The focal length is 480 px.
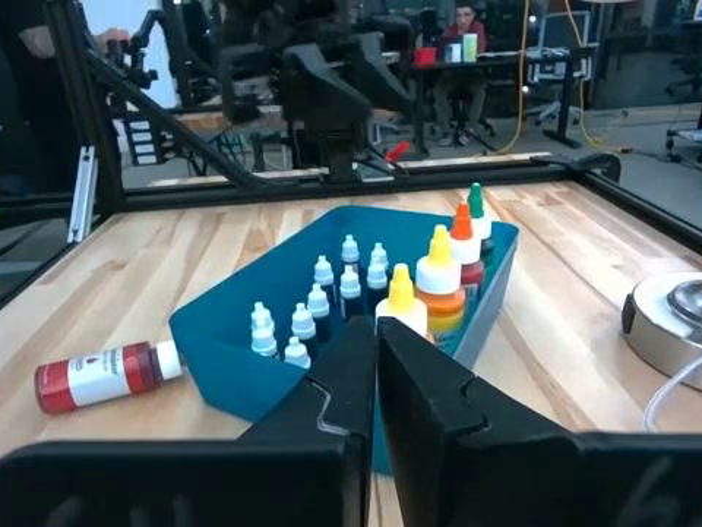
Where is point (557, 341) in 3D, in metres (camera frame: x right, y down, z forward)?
(0.161, 0.061, 0.377)

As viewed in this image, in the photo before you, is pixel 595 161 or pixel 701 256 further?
pixel 595 161

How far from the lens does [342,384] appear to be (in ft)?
0.238

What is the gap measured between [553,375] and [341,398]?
315 mm

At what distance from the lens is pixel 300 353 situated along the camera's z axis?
31.7cm

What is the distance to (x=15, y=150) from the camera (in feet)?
2.517

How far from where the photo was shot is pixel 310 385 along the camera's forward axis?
0.072 m

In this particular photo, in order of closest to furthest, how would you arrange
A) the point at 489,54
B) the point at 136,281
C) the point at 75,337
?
the point at 75,337, the point at 136,281, the point at 489,54

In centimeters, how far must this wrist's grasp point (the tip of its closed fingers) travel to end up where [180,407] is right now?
26.3

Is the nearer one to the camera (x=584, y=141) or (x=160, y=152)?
(x=160, y=152)

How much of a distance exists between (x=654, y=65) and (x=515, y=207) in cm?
418.4

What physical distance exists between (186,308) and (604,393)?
11.32 inches

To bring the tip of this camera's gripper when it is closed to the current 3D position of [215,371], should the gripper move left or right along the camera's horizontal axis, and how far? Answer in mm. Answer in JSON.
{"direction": "left", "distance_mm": 97}

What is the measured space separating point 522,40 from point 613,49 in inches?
37.94

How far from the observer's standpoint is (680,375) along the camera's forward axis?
0.986ft

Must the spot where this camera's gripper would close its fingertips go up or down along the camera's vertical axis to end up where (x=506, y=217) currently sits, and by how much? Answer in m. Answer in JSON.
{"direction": "up", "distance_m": 0.078}

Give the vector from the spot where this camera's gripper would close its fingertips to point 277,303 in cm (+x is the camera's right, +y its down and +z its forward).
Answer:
(-7.2, 1.6, 30.2)

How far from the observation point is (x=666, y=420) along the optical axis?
299mm

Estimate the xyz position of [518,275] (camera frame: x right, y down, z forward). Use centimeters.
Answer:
(16.6, 1.2, 47.8)

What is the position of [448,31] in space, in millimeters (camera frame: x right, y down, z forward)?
(662, -1587, 3269)

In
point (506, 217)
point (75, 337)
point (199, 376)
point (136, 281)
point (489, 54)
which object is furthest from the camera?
point (489, 54)

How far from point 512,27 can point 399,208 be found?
3384mm

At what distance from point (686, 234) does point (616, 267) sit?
10.6 centimetres

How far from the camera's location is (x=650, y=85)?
3.931 meters

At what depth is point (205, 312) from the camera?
342 mm

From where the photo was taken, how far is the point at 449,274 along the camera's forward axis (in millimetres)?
289

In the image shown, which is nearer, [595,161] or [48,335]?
[48,335]
